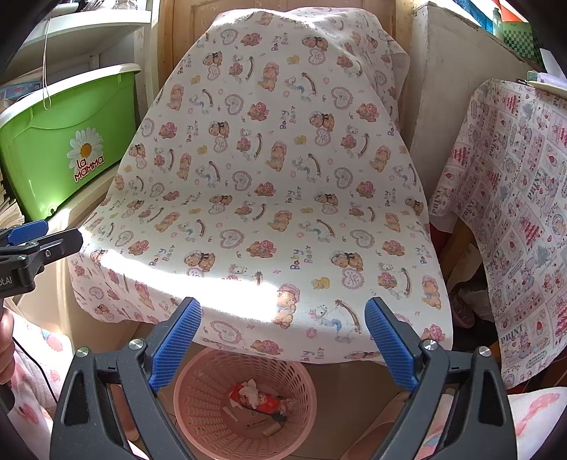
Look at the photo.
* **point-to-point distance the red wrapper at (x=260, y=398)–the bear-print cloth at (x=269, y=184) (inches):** 19
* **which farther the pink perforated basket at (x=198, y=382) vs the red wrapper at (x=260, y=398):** red wrapper
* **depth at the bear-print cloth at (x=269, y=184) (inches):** 14
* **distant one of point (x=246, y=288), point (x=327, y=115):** point (x=327, y=115)
